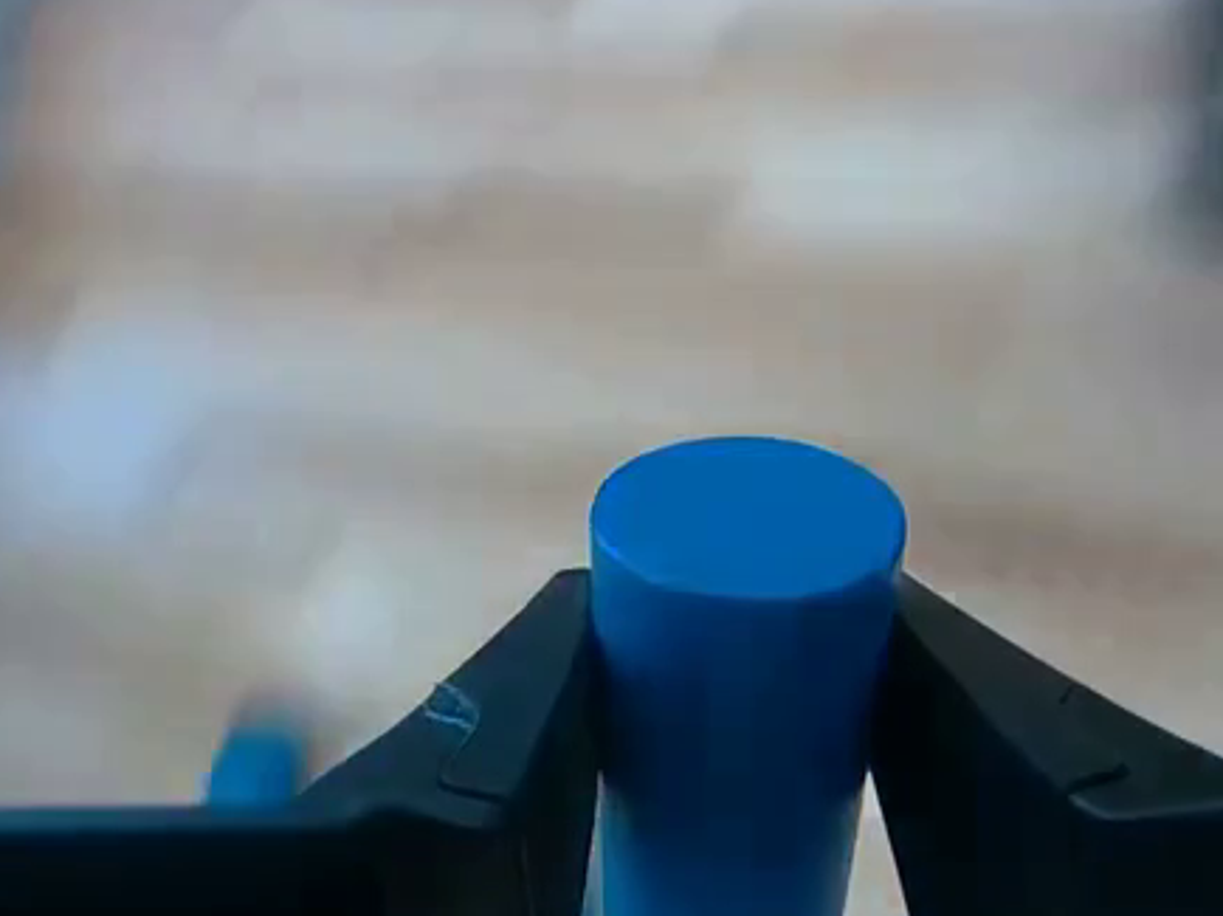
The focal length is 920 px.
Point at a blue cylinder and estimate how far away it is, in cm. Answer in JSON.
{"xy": [745, 638], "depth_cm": 8.0}
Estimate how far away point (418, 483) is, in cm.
34.7
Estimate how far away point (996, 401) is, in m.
0.285
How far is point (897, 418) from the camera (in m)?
0.294
